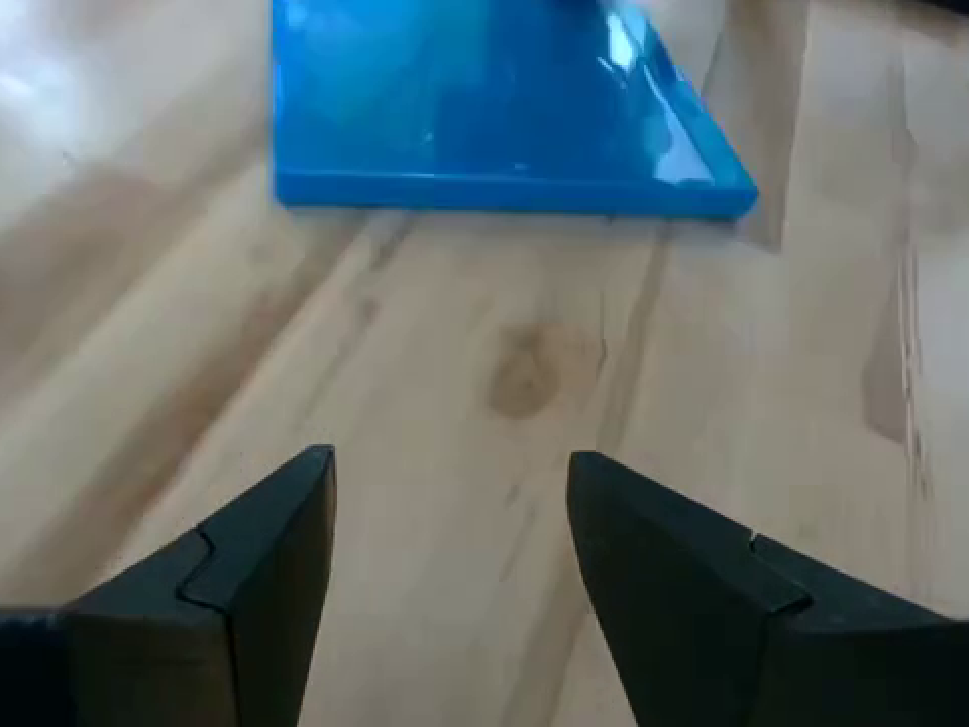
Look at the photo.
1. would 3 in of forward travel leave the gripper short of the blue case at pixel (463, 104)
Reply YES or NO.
YES.
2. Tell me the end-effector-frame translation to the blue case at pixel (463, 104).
Right by 0.4 in / up by 2.6 in / forward by 7.1 in.
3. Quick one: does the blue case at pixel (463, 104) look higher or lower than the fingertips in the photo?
Higher.
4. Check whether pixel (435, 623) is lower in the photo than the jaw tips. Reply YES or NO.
YES.
